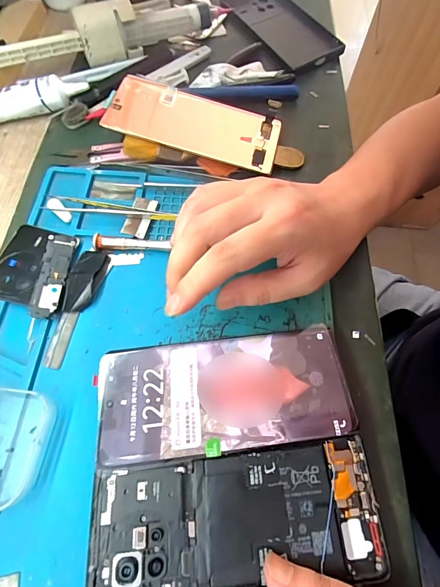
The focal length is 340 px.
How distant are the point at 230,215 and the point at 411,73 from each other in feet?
2.690

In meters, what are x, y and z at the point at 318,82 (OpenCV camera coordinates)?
(0.109, -0.234, 0.352)

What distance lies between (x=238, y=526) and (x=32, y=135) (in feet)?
1.223

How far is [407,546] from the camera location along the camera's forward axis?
0.201m

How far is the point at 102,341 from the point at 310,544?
180 millimetres

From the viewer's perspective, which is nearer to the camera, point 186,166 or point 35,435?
point 35,435

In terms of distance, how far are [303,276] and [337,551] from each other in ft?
0.515

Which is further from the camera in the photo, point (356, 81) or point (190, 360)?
point (356, 81)

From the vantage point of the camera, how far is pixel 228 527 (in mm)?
197

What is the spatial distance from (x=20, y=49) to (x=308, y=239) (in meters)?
0.351

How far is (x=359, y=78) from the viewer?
38.59 inches

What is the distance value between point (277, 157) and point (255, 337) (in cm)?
17.3

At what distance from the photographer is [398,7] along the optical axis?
0.827 meters

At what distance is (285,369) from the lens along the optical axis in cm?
23.1

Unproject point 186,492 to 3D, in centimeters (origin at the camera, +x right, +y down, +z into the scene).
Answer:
(-1.9, 11.6, 20.6)

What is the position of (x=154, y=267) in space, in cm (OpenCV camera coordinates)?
(-5.2, -2.2, 27.1)

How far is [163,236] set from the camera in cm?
28.4

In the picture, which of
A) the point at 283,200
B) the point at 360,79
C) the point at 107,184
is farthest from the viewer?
the point at 360,79

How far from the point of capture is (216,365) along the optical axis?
0.231 metres

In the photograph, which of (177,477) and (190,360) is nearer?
(177,477)

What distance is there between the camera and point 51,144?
1.066 ft

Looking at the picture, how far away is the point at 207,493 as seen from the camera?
203mm

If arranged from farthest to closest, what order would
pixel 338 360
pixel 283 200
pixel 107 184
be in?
pixel 107 184
pixel 338 360
pixel 283 200
